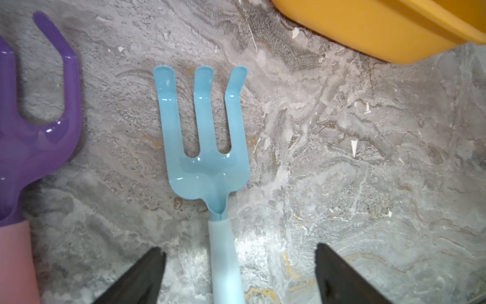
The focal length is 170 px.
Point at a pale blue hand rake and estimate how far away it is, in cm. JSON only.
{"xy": [206, 176], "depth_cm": 13.6}
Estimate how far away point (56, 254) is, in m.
0.108
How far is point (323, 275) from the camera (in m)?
0.085
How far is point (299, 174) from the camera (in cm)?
16.7
